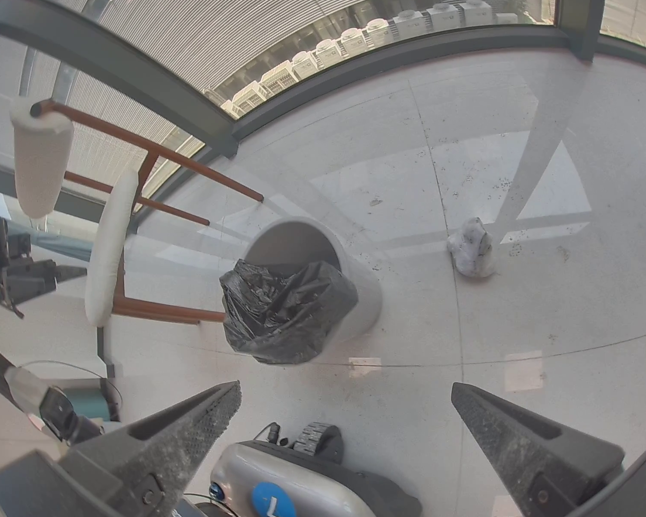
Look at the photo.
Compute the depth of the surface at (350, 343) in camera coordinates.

49.3 centimetres

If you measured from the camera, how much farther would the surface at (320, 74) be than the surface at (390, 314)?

27.0 centimetres

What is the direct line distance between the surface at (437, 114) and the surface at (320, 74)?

51.3 centimetres

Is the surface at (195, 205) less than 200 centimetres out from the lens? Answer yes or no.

Yes

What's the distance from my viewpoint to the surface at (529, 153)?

35.6 centimetres

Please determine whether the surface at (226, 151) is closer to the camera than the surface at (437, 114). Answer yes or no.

No

